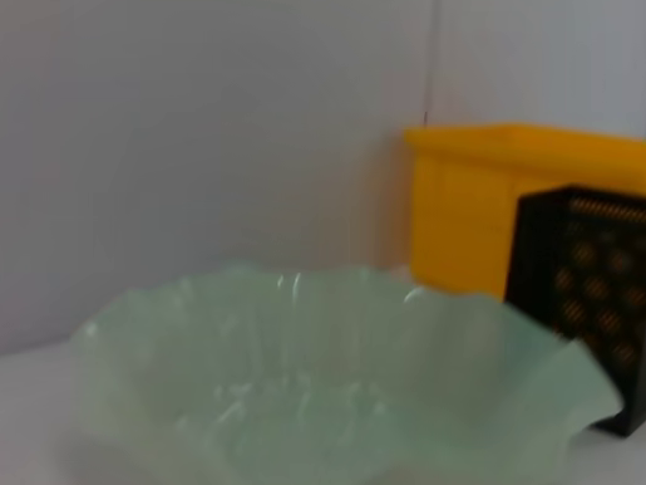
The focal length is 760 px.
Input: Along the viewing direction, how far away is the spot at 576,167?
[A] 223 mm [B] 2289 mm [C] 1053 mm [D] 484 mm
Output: [D]
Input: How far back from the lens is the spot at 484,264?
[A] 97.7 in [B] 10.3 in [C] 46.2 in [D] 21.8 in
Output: [D]
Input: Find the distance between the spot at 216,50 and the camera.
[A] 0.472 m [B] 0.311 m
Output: [A]
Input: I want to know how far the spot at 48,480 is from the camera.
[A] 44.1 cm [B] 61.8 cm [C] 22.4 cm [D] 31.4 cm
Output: [D]
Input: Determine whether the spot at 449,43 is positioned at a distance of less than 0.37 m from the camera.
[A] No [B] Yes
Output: [A]
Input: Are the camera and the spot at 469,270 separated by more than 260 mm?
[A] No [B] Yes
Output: [B]
